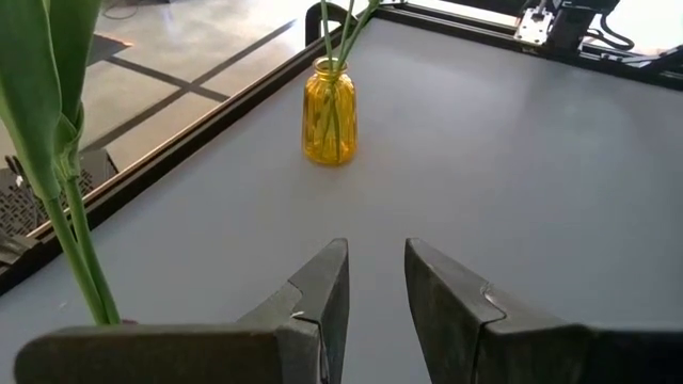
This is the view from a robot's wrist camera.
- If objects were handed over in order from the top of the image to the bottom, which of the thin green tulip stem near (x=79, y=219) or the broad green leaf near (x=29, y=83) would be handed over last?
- The thin green tulip stem.
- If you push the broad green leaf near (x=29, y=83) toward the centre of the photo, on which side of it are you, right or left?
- Left.
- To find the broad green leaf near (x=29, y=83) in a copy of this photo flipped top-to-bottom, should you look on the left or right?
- Left.
